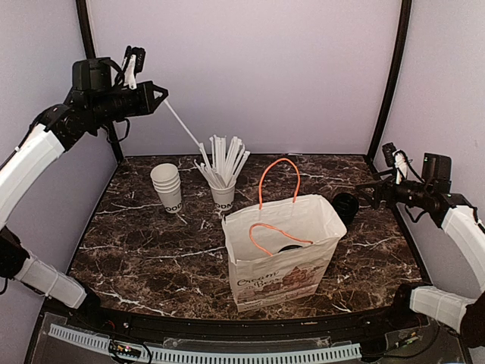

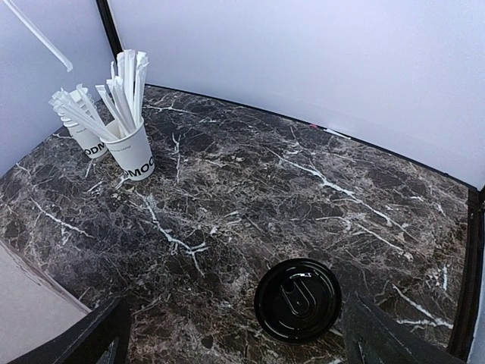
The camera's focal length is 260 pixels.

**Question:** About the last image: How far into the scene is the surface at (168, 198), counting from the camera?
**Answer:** 45.4 cm

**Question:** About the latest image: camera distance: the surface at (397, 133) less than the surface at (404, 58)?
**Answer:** Nope

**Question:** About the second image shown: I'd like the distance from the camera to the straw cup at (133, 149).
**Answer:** 43.5 cm

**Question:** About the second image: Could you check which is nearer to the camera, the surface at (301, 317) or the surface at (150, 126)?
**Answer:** The surface at (301, 317)

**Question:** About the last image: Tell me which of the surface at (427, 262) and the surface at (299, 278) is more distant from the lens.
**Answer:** The surface at (427, 262)

